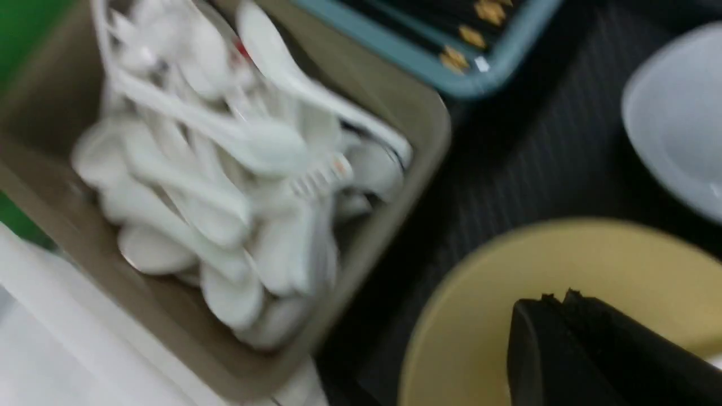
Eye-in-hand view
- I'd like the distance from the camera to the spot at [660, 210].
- Looks like 37.5 cm.
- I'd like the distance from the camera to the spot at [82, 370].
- Looks like 41.9 cm.
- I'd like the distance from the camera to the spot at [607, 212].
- Looks like 38.1 cm.
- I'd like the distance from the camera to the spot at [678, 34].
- Looks like 40.8 cm.
